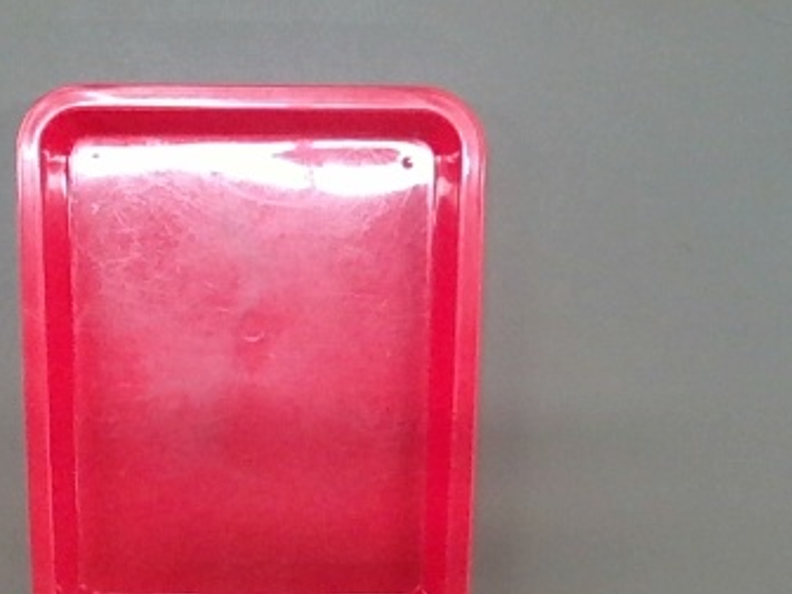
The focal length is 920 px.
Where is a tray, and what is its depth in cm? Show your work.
Location: (253, 258)
Opposite edges: (24, 368), (474, 368)
Span in pixels = 474 - 24 = 450 px
Physical span ≈ 26.4 cm
Depth = focal length × physical span / span in pixels = 920 × 26.4 / 450 = 54.0 cm
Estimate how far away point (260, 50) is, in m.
0.538
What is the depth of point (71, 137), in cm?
53.3
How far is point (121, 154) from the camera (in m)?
0.543
